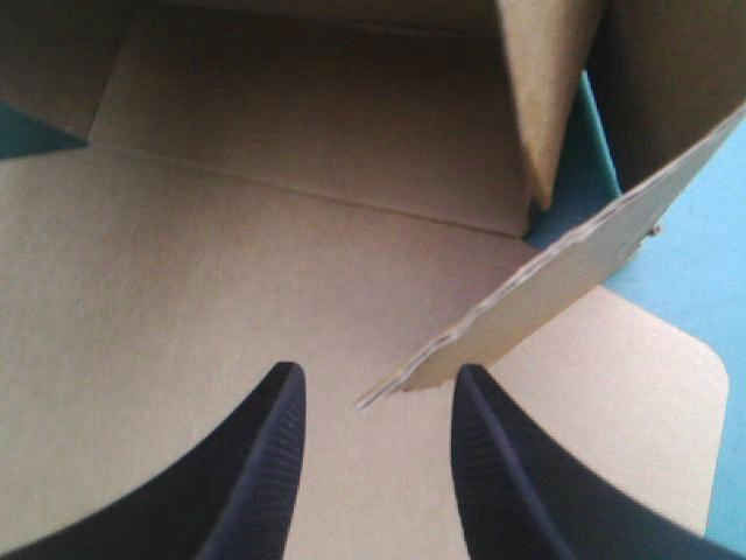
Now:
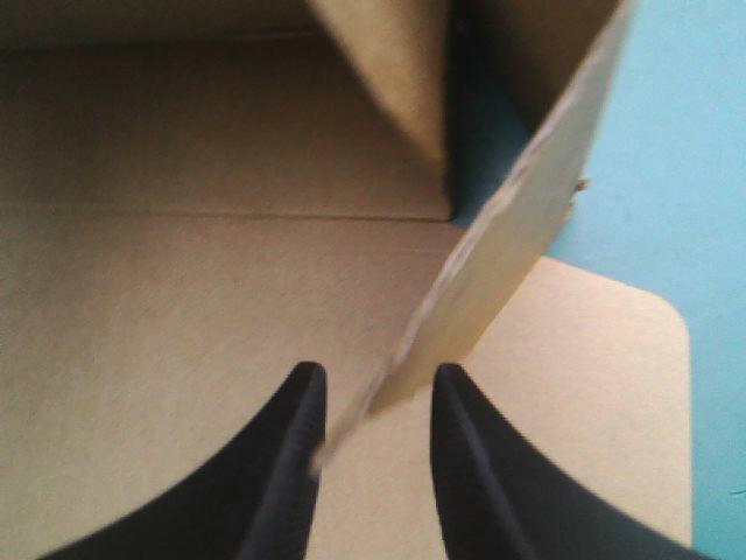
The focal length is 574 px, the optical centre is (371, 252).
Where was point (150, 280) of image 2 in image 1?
[235, 242]
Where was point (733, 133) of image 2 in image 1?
out of view
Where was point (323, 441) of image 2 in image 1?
on the gripper
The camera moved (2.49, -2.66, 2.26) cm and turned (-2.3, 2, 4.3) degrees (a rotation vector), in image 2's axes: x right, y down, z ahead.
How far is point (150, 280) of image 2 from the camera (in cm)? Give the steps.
Same point in image 1: (235, 242)
Lens distortion: small
Corrected for the turn = (235, 242) rotated by (2.3, -2, -4.3) degrees = (212, 230)
Disparity in x = 212 - 150 = 62 px
Pixels from centre = 212 - 371 = -159 px
Depth = (focal length × move right - pixels from centre × move ahead) / disparity = (574 × 2.49 - (-159) × 2.26) / 62 = (1429.26 - (-359.34)) / 62 = 1788.6 / 62 = 28.8 cm
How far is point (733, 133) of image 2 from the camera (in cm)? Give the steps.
Same point in image 1: out of view, so can't triangulate
Depth by eye ≈ 24.0 cm
